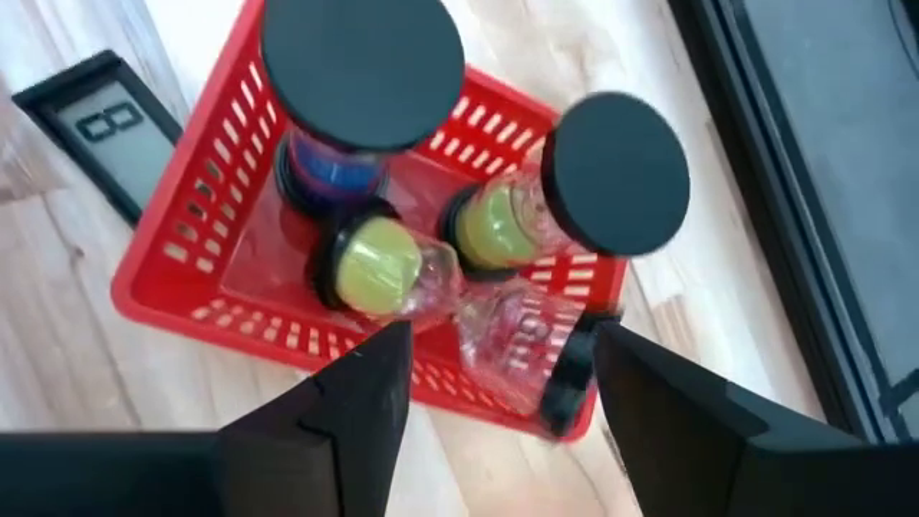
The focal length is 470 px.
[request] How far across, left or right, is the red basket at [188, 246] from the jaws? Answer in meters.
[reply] 0.095 meters to the left
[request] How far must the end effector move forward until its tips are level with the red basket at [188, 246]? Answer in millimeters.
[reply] roughly 41 millimeters
